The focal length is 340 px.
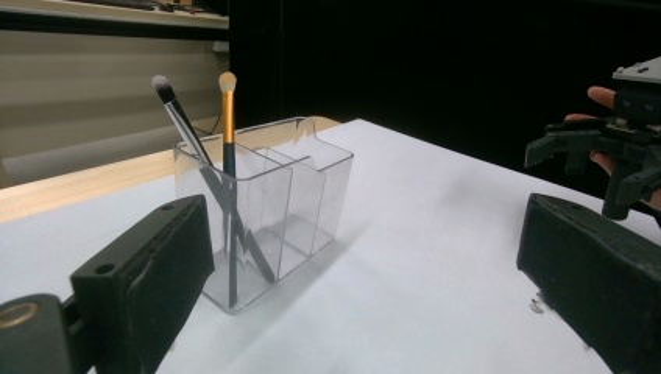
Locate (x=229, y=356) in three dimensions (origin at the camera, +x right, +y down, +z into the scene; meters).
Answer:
(-0.057, 0.098, 0.194)

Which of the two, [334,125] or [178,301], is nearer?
[178,301]

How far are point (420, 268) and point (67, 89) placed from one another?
1.40 m

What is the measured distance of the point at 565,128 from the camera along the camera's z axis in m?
0.37

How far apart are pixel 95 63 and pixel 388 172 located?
1.27 m

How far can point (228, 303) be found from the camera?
217 millimetres

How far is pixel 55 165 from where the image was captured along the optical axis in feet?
4.43

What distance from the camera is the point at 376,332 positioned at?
22.7 cm

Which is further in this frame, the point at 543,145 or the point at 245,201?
the point at 543,145

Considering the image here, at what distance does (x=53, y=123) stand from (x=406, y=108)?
4.145ft

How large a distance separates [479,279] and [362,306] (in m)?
0.12

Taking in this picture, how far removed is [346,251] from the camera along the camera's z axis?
0.989 ft

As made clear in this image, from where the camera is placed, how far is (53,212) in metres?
0.28

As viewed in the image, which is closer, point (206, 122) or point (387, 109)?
point (387, 109)

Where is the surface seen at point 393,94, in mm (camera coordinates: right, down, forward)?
(242, -347, 1268)

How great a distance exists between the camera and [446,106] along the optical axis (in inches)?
46.34

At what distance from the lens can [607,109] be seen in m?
0.94

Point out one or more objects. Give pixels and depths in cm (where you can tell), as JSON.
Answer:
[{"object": "clear organizer", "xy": [265, 206]}, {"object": "gold-handled brush", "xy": [226, 117], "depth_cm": 22.6}, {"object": "grey-tipped brush", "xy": [181, 117], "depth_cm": 17.7}]
